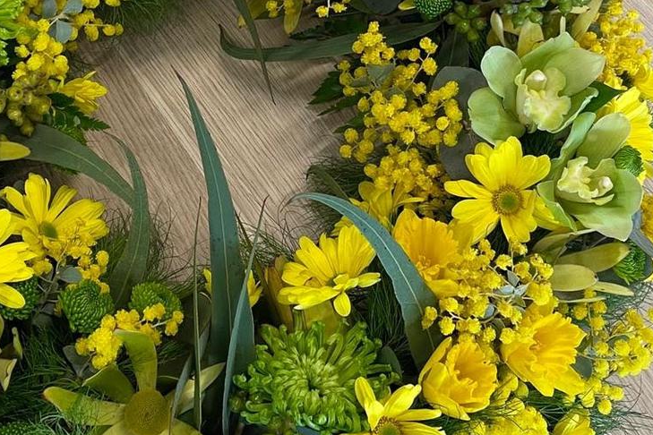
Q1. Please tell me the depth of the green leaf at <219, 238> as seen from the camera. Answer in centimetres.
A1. approximately 66.4 cm

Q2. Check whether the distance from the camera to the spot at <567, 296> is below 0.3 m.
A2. nope

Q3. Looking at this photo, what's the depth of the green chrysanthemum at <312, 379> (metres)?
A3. approximately 0.639 m

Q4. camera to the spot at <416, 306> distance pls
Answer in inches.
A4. approximately 26.0 in

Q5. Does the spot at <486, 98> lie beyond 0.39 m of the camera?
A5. yep

